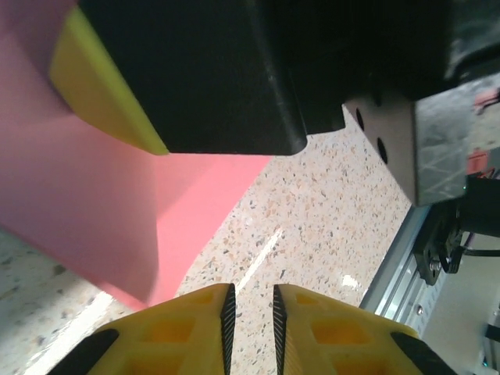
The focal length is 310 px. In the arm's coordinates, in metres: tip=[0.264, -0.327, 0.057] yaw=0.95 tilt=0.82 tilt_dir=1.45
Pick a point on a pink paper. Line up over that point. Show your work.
Pink paper: pixel (86, 204)
Where the gripper would land: (180, 260)
Offset right in the image ≈ -0.036 m
Offset up in the image ≈ 0.027 m
Image right, in the arm's axes = (cos(yaw), sin(yaw)) = (cos(0.95), sin(0.95)) = (0.582, 0.813)
Image up, in the arm's axes = (-sin(yaw), cos(yaw)) = (-0.813, 0.582)
Move = offset right * image right + offset up * image up = -0.036 * (0.582, 0.813) + 0.027 * (-0.813, 0.582) = (-0.043, -0.014) m
Goal = tip + move = (0.264, -0.327) + (-0.043, -0.014) = (0.221, -0.341) m
Distance to move = sqrt((-0.043)^2 + (-0.014)^2) = 0.045 m
Lined up before the move (within 0.02 m)? 0.045 >= 0.02, so no
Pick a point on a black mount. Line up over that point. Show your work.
Black mount: pixel (437, 254)
Where the gripper would land: (180, 260)
Offset right in the image ≈ 0.300 m
Offset up in the image ≈ -0.063 m
Image right, in the arm's axes = (cos(yaw), sin(yaw)) = (cos(0.95), sin(0.95)) = (0.582, 0.813)
Image up, in the arm's axes = (-sin(yaw), cos(yaw)) = (-0.813, 0.582)
Move = offset right * image right + offset up * image up = 0.300 * (0.582, 0.813) + (-0.063) * (-0.813, 0.582) = (0.226, 0.207) m
Goal = tip + move = (0.264, -0.327) + (0.226, 0.207) = (0.490, -0.120) m
Distance to move = sqrt(0.226^2 + 0.207^2) = 0.306 m
Lined up before the move (within 0.02 m)? 0.306 >= 0.02, so no
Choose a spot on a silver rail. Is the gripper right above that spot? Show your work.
Silver rail: pixel (394, 262)
Where the gripper would land: (180, 260)
Offset right in the image ≈ 0.219 m
Offset up in the image ≈ -0.055 m
Image right, in the arm's axes = (cos(yaw), sin(yaw)) = (cos(0.95), sin(0.95)) = (0.582, 0.813)
Image up, in the arm's axes = (-sin(yaw), cos(yaw)) = (-0.813, 0.582)
Move = offset right * image right + offset up * image up = 0.219 * (0.582, 0.813) + (-0.055) * (-0.813, 0.582) = (0.172, 0.146) m
Goal = tip + move = (0.264, -0.327) + (0.172, 0.146) = (0.436, -0.181) m
Distance to move = sqrt(0.172^2 + 0.146^2) = 0.226 m
Lined up (within 0.02 m)? 0.226 >= 0.02, so no
